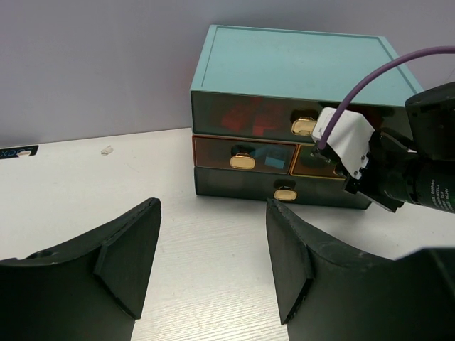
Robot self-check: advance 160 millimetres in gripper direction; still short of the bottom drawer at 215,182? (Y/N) Y
